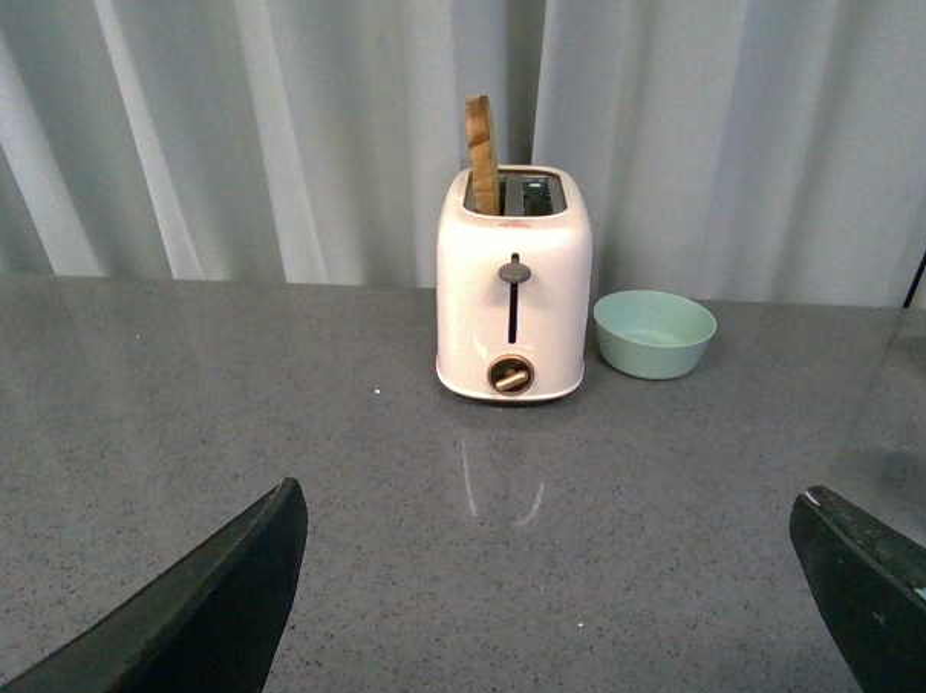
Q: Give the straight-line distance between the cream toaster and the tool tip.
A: The cream toaster is 14.4 inches away.
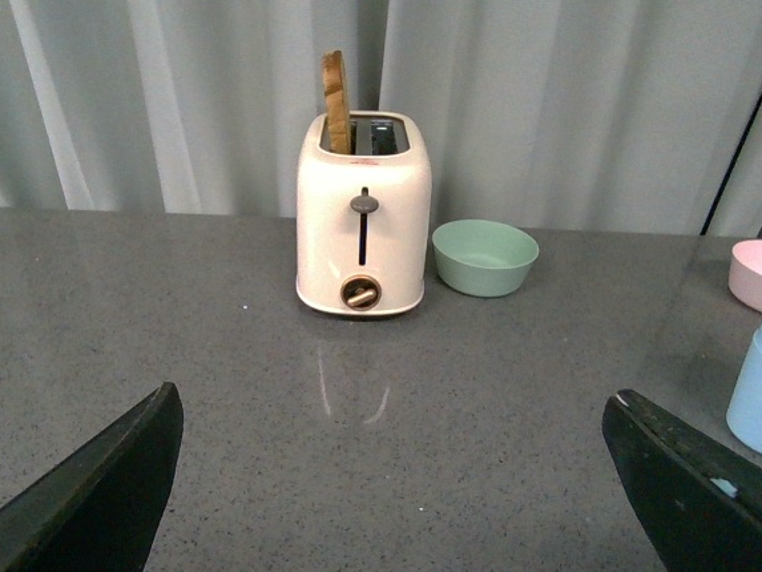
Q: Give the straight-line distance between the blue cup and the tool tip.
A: The blue cup is 17.4 inches away.
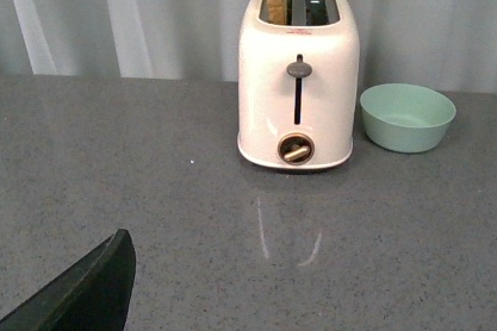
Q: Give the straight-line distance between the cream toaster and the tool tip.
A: The cream toaster is 14.4 inches away.
